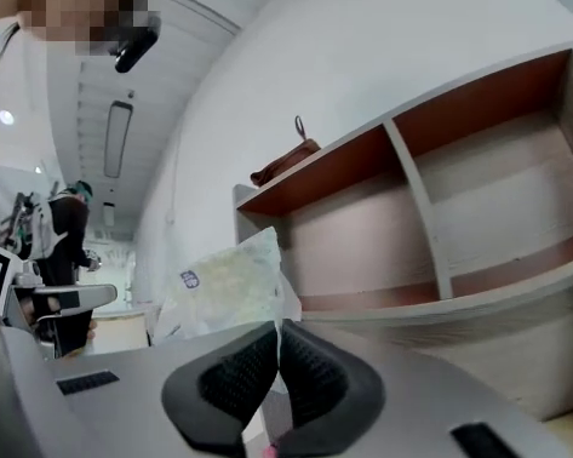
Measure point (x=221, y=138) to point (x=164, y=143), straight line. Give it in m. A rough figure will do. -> Approximately 1.86 m.
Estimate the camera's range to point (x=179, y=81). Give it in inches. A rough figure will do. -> Maybe 52 in.
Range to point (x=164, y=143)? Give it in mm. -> Looks like 1969 mm.
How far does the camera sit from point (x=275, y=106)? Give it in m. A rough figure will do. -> Maybe 0.54 m.
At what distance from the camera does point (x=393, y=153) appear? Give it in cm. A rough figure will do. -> Roughly 25 cm from the viewpoint.
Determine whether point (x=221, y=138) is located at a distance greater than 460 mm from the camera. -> Yes.
